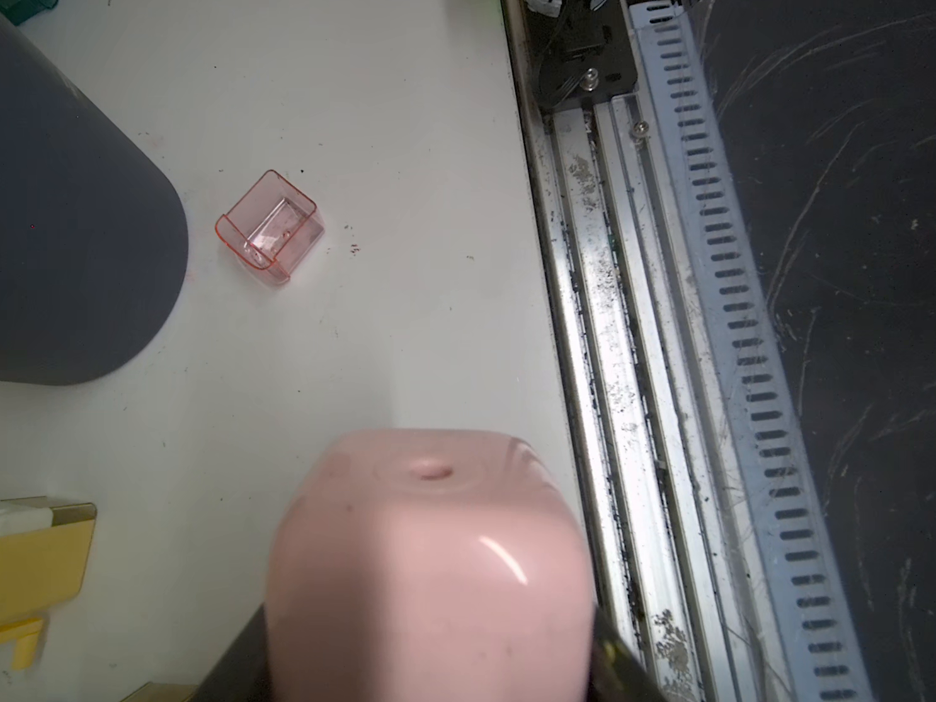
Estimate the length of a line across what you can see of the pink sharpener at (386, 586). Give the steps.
True size: about 5.1 cm
Edges: (266, 586), (593, 586)
Size in pixels = 593 - 266 = 327 px
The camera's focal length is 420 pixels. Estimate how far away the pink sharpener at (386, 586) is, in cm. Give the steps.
Depth = focal length * true size / size in pixels = 420 * 5.1 / 327 = 6.6 cm
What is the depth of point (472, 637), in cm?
6.1
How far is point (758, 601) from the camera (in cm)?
24.4
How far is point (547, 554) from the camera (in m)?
0.063
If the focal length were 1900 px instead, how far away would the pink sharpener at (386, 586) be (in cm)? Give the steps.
Depth = focal length * true size / size in pixels = 1900 * 5.1 / 327 = 29.6 cm
